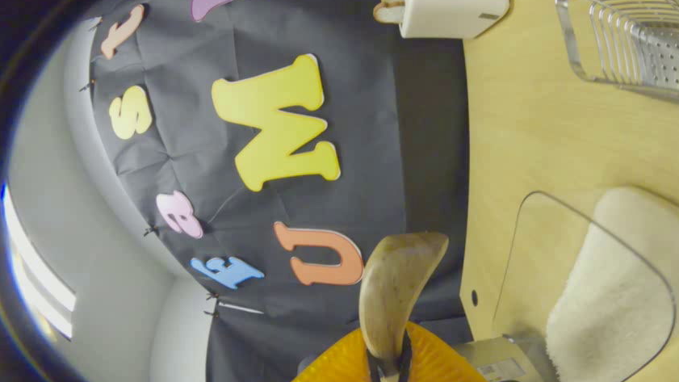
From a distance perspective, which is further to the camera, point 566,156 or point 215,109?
point 215,109

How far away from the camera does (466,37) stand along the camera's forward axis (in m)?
0.389

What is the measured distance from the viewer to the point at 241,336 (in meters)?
1.229

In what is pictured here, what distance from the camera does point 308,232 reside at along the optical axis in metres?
0.848

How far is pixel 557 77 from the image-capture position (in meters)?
0.218

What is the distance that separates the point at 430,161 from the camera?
62.5cm

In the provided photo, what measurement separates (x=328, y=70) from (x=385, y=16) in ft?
0.660

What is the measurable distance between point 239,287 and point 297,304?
0.331m

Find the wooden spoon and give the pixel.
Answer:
(395,290)

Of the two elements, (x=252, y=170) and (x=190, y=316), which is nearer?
(x=252, y=170)

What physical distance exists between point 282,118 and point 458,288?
2.927 feet

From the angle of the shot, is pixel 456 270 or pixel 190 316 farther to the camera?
pixel 190 316

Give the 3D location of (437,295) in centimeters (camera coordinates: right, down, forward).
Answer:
(36.7, 45.7, 87.0)

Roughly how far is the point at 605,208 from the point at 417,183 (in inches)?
19.99

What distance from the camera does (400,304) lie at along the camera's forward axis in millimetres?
96

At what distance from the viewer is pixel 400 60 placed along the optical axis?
502 millimetres

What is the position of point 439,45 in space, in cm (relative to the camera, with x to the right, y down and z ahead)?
(20.5, -38.4, 47.1)

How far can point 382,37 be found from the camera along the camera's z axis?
18.74 inches
